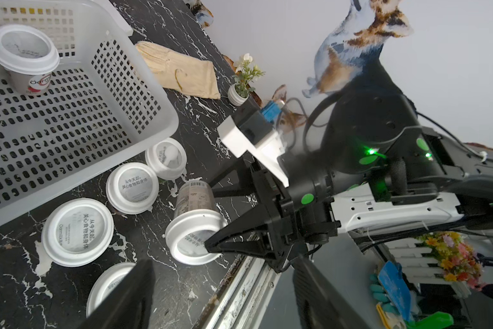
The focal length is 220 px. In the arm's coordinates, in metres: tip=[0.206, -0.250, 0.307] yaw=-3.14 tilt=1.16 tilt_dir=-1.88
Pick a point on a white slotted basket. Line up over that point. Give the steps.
White slotted basket: pixel (7, 155)
Spot straight below the gripper: (101, 293)
Gap right in the image ≈ -0.162 m
Gap up in the image ≈ 0.146 m
Image right, in the arm's axes = (cos(yaw), sin(yaw)) = (cos(-3.14), sin(-3.14)) = (-1.000, -0.002)
Image up, in the arm's axes = (-sin(yaw), cos(yaw)) = (0.002, -1.000)
Move = gap right × image right + gap up × image up = -0.162 × (-1.000, -0.002) + 0.146 × (0.002, -1.000) = (0.162, -0.146) m
Target = tip + move = (0.206, -0.250) + (0.162, -0.146) = (0.368, -0.396) m
Distance to move = √(0.162² + (-0.146)²) = 0.218 m
Lined up before the move (within 0.02 m)? 0.218 ≥ 0.02, so no
